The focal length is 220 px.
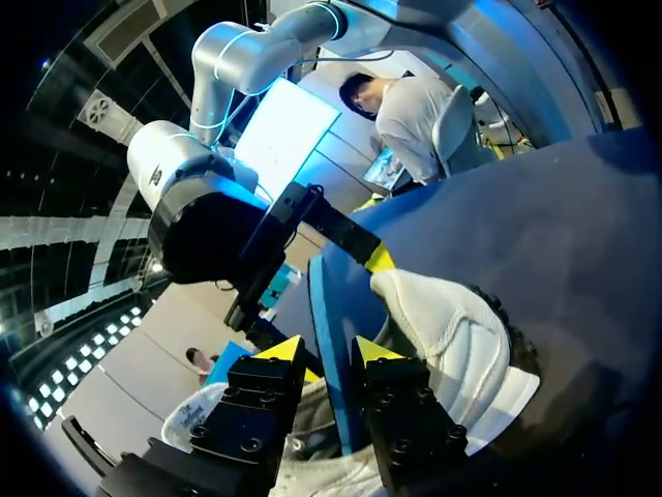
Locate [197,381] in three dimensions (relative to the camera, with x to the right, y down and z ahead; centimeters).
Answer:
(-143.0, 138.4, 174.5)

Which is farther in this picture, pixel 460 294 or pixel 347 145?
pixel 347 145

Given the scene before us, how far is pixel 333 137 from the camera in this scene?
5.804 ft

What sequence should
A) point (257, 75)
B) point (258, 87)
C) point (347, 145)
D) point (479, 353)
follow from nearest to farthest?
point (479, 353) < point (257, 75) < point (258, 87) < point (347, 145)

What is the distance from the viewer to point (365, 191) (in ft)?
6.528

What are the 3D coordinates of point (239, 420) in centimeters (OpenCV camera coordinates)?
(-2.9, 5.4, 5.1)

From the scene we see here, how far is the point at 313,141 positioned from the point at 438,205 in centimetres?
162.4

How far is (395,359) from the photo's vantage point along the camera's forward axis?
82 mm

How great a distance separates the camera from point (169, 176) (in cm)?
14.5

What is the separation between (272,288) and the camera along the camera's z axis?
65.70 inches

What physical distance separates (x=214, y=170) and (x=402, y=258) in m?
0.293

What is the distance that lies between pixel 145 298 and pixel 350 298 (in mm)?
6887

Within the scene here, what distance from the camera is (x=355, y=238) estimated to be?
14.5cm

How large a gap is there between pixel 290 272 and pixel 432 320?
177.4cm

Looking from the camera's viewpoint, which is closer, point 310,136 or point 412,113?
point 412,113

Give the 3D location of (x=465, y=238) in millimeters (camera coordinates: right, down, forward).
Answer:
(164, -18, 226)

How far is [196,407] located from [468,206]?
1.181 ft

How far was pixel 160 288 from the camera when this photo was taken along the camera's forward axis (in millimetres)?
5073

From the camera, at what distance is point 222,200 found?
4.49 inches

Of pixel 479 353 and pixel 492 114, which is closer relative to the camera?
pixel 479 353

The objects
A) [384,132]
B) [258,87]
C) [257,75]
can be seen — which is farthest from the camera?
[384,132]

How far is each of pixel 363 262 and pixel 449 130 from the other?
2.597 feet

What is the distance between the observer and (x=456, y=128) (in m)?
0.639
